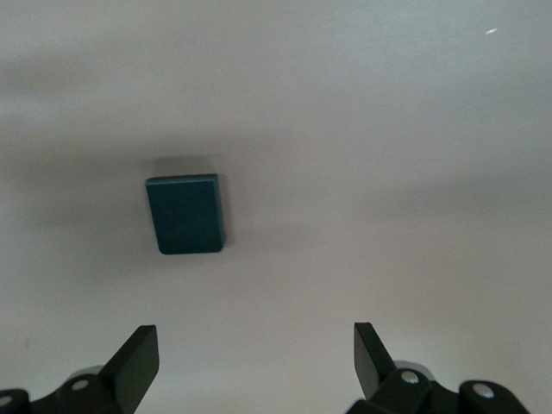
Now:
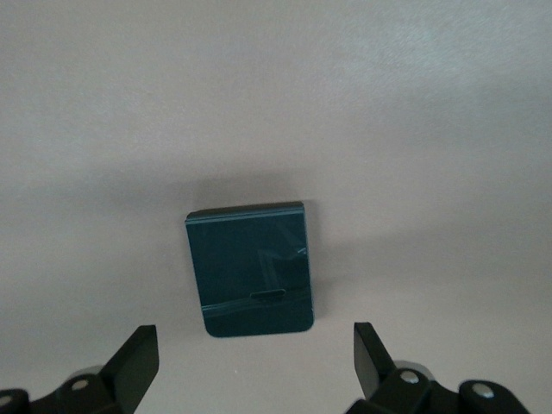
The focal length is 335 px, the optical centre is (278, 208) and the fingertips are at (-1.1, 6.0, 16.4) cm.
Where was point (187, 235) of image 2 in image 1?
[147, 193]
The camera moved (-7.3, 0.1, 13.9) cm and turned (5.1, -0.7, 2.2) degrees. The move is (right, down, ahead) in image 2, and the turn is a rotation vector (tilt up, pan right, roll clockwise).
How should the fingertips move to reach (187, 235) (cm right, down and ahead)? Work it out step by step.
In image 1: (147, 193)
Lens distortion: small
With the camera's turn undone = (147, 193) rotated by (-5.1, 0.7, -2.2) degrees = (152, 228)
Disparity in x = 152 − 187 = -35 px
Pixels from centre = 152 − 278 = -126 px
Depth = (focal length × move right − pixels from centre × move ahead) ÷ disparity = (335 × (-7.3) − (-126) × 13.9) ÷ (-35) = (-2445.5 − (-1751.4)) ÷ (-35) = -694.1 ÷ (-35) = 19.8 cm
Right of the camera = (x − centre x) × depth ÷ focal length = (187 − 278) × 19.8 ÷ 335 = -5.4 cm
Down from the camera = (y − centre y) × depth ÷ focal length = (235 − 208) × 19.8 ÷ 335 = 1.6 cm
Offset = (right, down, depth) − fingertips = (-5.4, 1.6, 19.8) − (-1.1, 6.0, 16.4) = (-4.3, -4.4, 3.4) cm
Between the fingers? no
